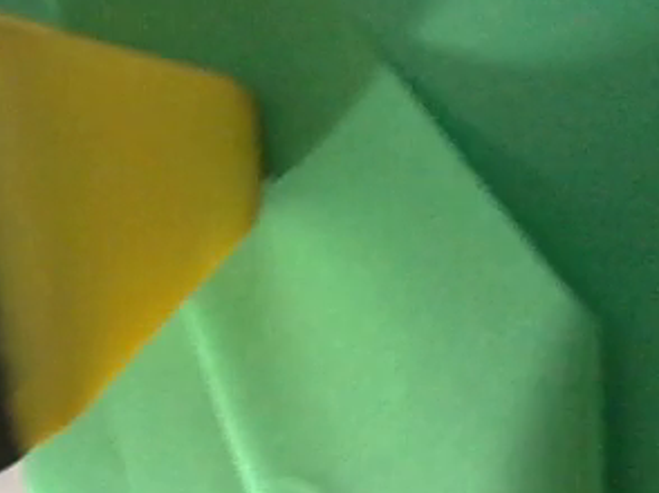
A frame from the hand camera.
Estimate how far from the lens point (373,261) is. In metres, please. Digits only.
Answer: 0.09
For point (21,41) and point (467,373), whose distance to the camera is larger?
Answer: point (467,373)
Depth estimate for point (220,207), please. In metres, please. Digits only.
Answer: 0.09
